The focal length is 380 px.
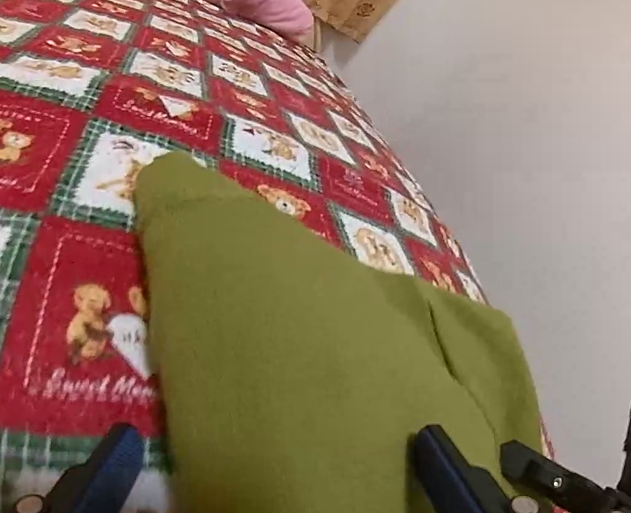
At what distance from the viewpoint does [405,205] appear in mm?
435

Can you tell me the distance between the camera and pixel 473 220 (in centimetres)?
146.7

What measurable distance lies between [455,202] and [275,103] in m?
1.303

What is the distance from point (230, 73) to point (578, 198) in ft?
4.091

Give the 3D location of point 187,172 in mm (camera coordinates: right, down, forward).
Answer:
(-60, -42, 172)

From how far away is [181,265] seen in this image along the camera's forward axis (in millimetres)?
128

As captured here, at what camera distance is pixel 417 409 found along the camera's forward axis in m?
0.120

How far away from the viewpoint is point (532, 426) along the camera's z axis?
172mm

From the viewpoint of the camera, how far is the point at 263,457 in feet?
0.283

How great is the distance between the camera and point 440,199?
5.334 feet

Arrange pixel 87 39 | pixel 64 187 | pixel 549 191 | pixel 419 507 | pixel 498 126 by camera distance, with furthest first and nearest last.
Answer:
pixel 498 126
pixel 549 191
pixel 87 39
pixel 64 187
pixel 419 507

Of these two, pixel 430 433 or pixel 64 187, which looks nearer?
pixel 430 433

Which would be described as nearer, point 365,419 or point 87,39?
point 365,419

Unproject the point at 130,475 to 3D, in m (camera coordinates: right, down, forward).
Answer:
(-0.050, 0.058, 0.081)

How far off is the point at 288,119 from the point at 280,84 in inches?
5.38

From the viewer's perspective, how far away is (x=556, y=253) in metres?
1.153

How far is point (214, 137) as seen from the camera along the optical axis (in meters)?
0.267

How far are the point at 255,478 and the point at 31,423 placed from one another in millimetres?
68

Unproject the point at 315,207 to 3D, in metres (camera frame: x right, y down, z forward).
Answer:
(0.000, -0.038, 0.291)

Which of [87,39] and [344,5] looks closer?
[87,39]

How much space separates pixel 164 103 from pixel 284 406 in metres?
0.245

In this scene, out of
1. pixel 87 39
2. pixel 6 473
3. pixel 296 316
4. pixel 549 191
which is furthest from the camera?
pixel 549 191

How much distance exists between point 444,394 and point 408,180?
19.49 inches
